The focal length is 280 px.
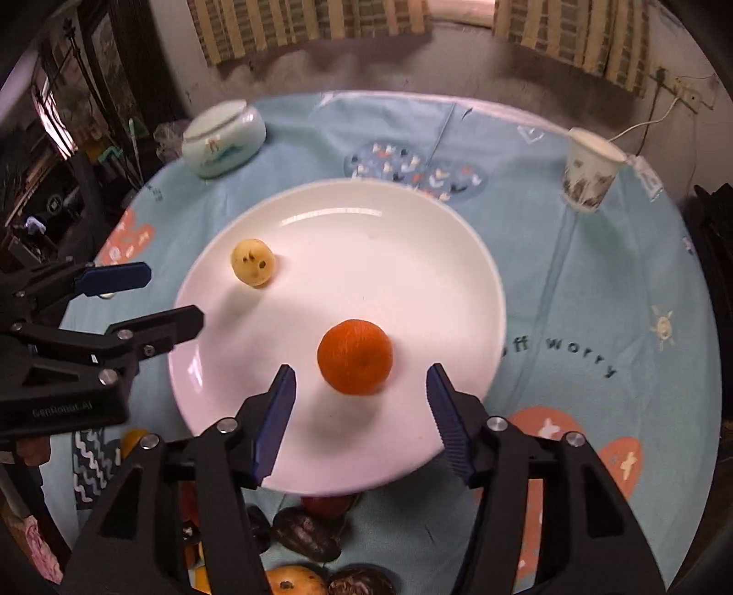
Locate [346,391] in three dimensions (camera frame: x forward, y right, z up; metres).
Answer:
(0.162, -0.010, -0.055)

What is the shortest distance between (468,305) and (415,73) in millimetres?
905

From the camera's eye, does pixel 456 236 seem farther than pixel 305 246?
No

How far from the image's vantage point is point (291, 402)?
107 mm

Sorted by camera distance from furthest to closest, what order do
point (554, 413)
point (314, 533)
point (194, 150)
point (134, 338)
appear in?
1. point (194, 150)
2. point (554, 413)
3. point (314, 533)
4. point (134, 338)

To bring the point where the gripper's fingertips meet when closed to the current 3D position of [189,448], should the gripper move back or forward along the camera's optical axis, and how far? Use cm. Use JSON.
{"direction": "back", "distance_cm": 6.4}

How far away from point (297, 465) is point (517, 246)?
0.247 m

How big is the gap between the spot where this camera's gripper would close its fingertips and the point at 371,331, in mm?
39

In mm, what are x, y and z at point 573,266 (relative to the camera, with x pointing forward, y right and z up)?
(205, 194, 30)

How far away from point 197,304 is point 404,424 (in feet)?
0.637

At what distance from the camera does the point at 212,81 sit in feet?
2.841

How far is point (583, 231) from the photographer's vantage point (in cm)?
22.1

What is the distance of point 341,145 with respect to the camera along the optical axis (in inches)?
12.92

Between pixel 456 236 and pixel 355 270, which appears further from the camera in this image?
pixel 355 270

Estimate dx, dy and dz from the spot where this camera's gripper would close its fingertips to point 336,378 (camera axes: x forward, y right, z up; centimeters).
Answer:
(2.9, -1.7, -0.9)

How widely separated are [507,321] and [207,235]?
31.1 centimetres

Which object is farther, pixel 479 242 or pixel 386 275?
pixel 386 275

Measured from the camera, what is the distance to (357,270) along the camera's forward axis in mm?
227

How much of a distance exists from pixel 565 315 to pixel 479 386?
115mm

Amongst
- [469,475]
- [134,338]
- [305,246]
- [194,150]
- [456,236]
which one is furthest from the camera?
[194,150]

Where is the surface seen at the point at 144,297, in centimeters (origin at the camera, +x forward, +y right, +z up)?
(25.1, -25.1, 0.2)

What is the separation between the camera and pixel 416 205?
22.4 cm

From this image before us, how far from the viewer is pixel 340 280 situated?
22.4cm

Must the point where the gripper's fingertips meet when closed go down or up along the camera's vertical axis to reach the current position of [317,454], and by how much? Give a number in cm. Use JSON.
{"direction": "down", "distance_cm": 6.0}

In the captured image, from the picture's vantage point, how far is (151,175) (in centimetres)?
115.0

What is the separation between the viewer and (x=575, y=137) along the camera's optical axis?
19.3 cm

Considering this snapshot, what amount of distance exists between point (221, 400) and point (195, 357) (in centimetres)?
4.3
